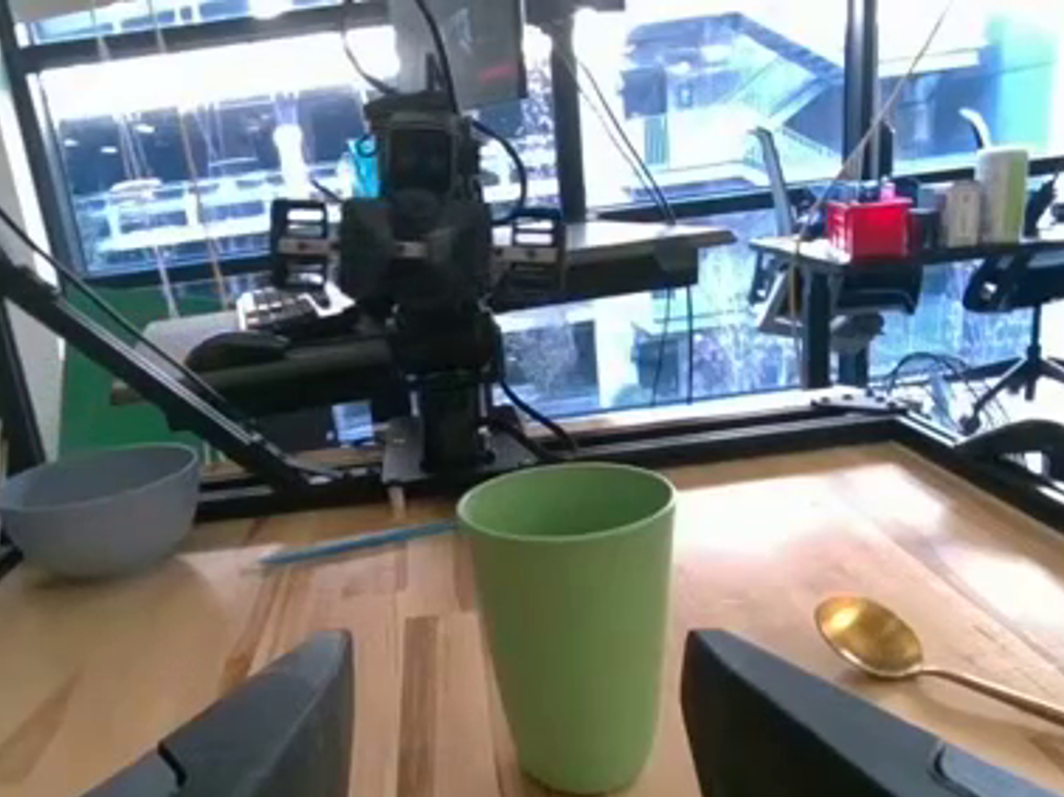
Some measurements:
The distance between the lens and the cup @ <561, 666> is 344 mm.
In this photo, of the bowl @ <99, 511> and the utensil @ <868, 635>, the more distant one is the bowl.
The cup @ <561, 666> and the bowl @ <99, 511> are 388 mm apart.
